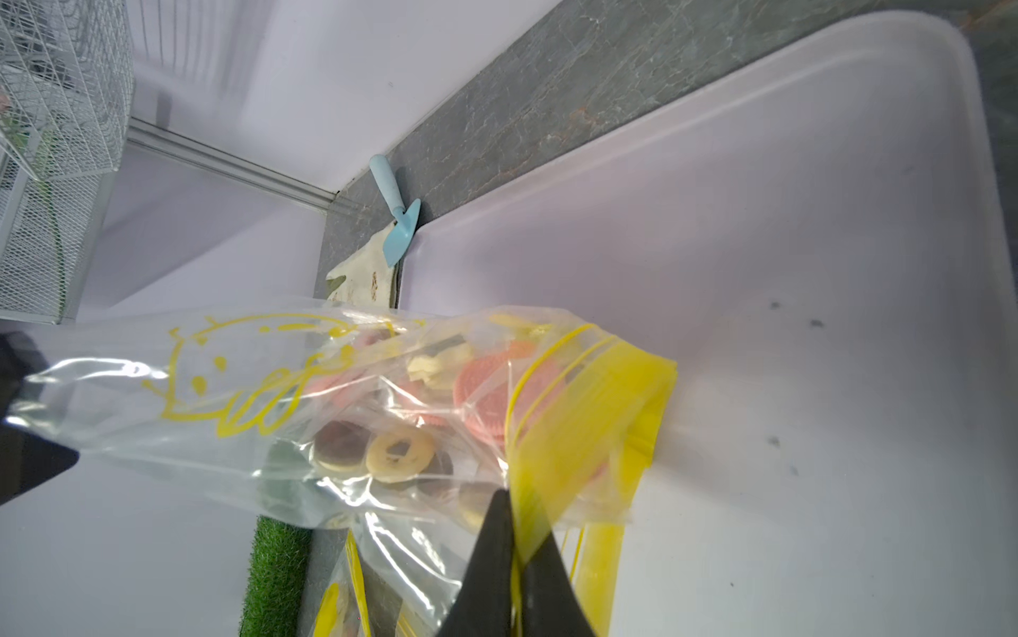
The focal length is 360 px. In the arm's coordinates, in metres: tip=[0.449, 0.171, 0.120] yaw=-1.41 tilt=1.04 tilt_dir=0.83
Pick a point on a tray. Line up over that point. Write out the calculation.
Tray: at (771, 220)
Where the gripper would land: (675, 475)
Gap right in the image ~ 0.053 m
Gap up in the image ~ 0.099 m
Image right, in the arm's axes = (cos(yaw), sin(yaw)) = (cos(-1.41), sin(-1.41)) = (0.160, -0.987)
Image up, in the arm's axes = (-sin(yaw), cos(yaw)) = (0.987, 0.160)
Move = gap right * image right + gap up * image up = 0.053 * (0.160, -0.987) + 0.099 * (0.987, 0.160) = (0.106, -0.036) m
Goal = tip + move = (0.449, 0.171) + (0.106, -0.036) = (0.555, 0.135) m
Distance to move = sqrt(0.106**2 + (-0.036)**2) = 0.112 m
Already lined up (within 0.02 m)? 0.112 >= 0.02, so no
